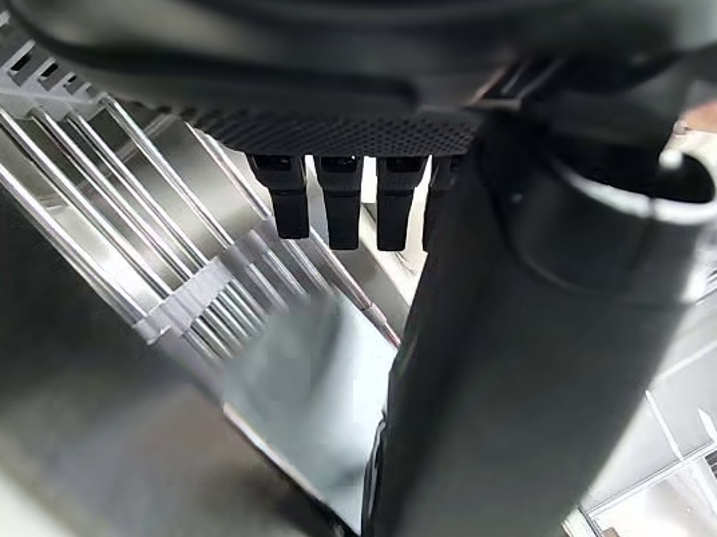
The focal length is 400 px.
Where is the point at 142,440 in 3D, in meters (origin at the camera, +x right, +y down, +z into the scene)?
(-0.052, 0.041, 0.097)

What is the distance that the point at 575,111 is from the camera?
46 mm

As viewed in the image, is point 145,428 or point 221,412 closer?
point 145,428

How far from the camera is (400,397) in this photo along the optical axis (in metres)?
0.07

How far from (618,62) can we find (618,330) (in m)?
0.03

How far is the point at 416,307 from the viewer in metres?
0.07

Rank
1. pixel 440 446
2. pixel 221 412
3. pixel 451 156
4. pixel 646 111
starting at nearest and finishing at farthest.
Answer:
1. pixel 646 111
2. pixel 440 446
3. pixel 451 156
4. pixel 221 412

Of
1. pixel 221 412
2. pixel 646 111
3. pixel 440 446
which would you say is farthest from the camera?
pixel 221 412

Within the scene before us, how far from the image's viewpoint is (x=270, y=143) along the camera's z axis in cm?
8.1

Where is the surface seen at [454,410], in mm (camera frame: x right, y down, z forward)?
(15, 22, 61)

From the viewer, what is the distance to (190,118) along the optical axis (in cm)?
6.8

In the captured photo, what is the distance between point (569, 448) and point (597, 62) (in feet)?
0.17

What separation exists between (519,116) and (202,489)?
106mm

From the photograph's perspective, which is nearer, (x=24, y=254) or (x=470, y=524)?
(x=470, y=524)

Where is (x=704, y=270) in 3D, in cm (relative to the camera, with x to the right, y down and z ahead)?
(4.1, 0.0, 4.6)

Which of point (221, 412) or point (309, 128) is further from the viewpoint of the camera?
point (221, 412)

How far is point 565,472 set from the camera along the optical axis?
63 millimetres

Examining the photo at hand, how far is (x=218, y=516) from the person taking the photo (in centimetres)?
9.8

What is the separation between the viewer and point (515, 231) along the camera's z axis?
48 millimetres

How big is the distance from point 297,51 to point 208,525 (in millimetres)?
102

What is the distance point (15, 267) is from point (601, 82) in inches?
4.92

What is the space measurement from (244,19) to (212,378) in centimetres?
11.5

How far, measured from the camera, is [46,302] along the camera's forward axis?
99 mm
